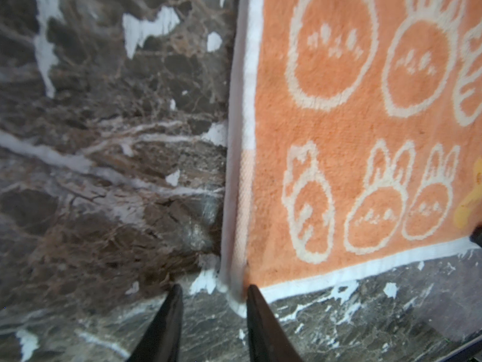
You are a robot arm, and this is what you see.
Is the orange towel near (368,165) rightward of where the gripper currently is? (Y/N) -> Y
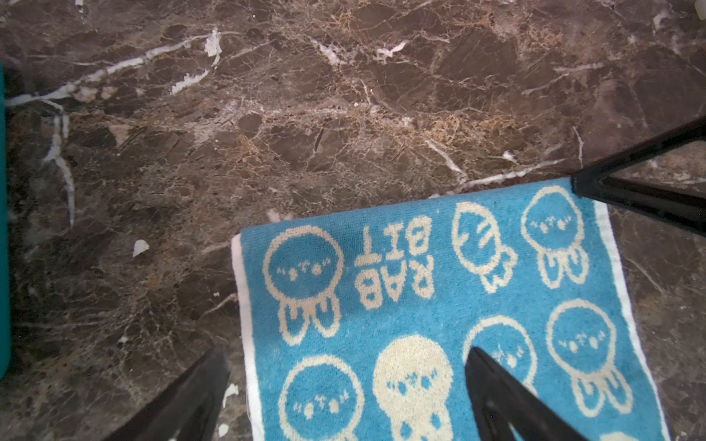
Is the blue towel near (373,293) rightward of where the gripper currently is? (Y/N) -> Y
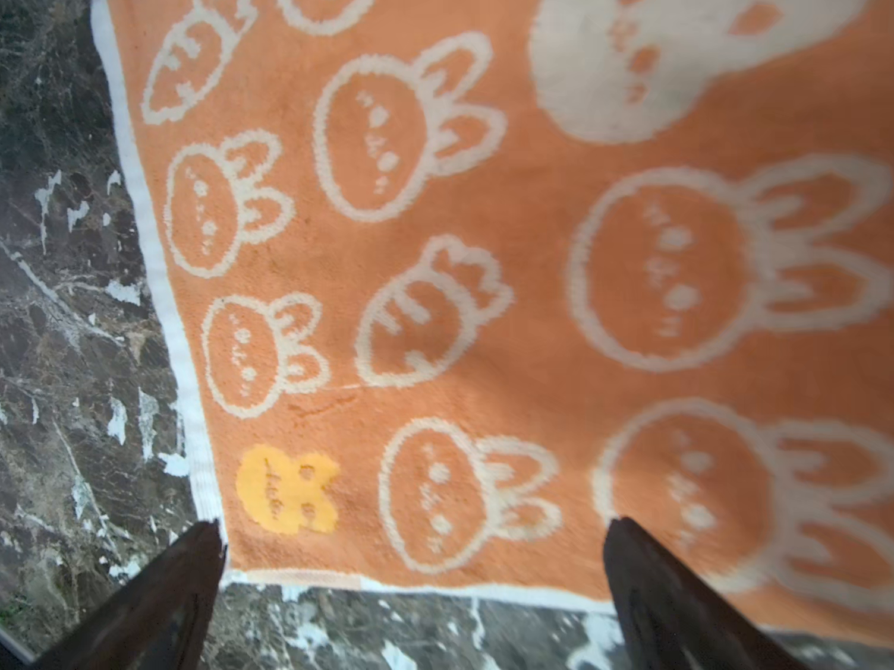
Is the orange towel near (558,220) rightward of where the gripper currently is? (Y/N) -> Y
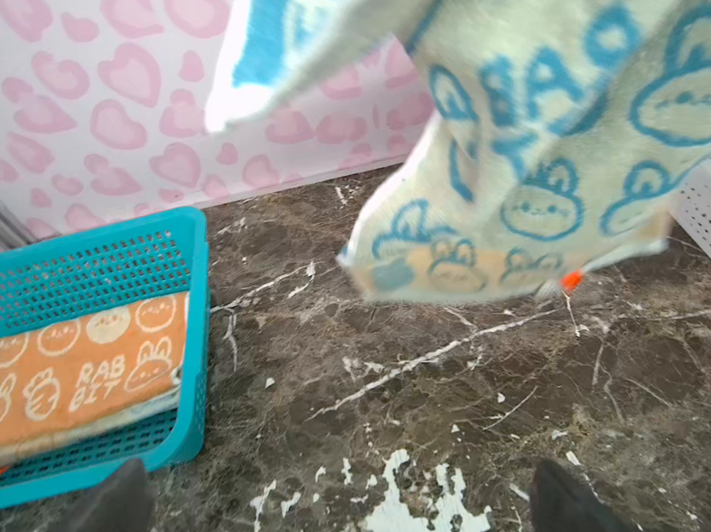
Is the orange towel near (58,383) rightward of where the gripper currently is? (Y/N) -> N
